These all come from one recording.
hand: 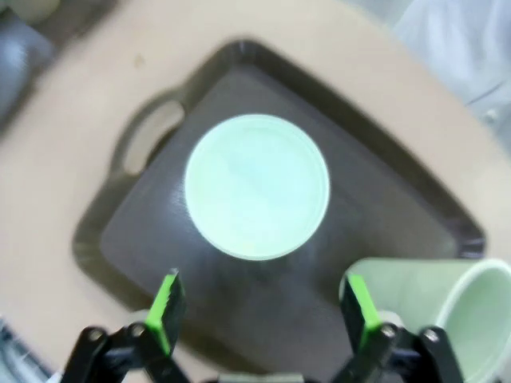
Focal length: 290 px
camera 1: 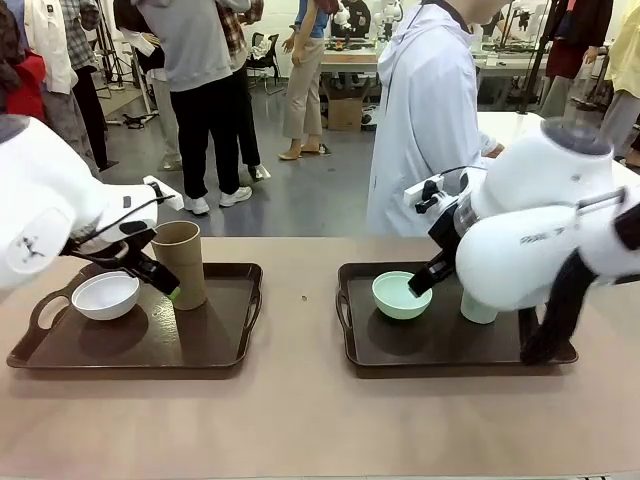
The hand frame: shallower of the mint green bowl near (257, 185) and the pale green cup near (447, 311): the pale green cup
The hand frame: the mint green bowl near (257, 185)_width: 11.3 cm
